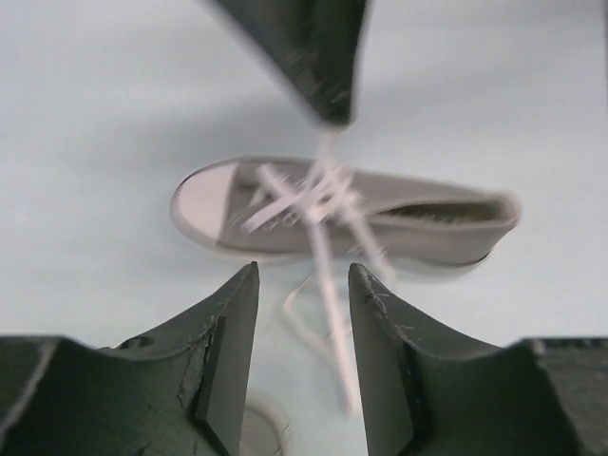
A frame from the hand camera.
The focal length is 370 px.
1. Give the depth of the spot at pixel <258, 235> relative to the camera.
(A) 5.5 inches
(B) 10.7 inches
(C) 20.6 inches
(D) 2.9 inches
B
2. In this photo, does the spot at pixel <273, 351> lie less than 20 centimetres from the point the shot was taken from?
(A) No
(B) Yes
A
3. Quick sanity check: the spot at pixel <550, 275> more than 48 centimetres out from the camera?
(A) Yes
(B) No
B
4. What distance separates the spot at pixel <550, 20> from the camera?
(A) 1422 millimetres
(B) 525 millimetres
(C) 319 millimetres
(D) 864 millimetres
C
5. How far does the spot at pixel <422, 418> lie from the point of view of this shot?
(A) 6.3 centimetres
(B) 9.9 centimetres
A
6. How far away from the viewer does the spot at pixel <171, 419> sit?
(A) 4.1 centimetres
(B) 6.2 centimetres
B
